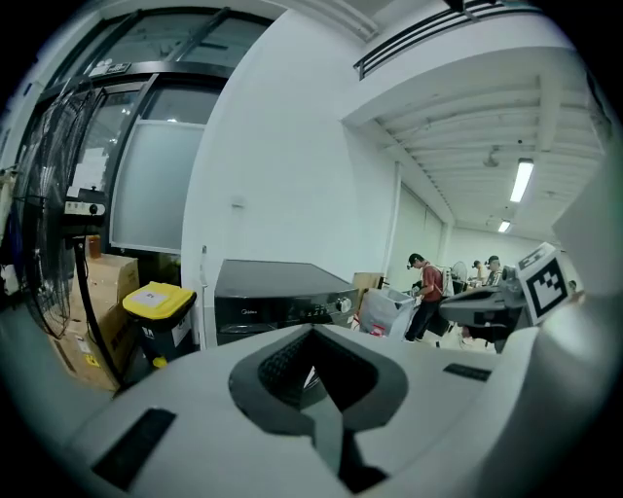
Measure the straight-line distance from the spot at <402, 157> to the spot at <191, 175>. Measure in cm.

260.4

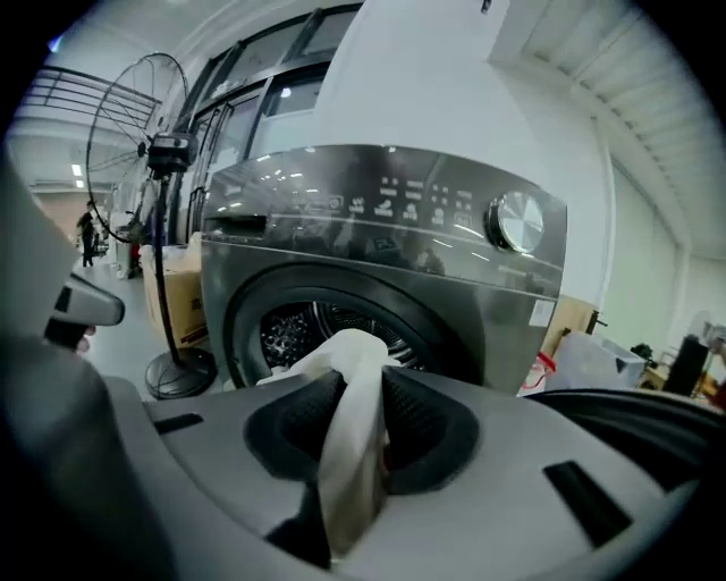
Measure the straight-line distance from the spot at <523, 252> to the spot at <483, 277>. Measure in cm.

5.3

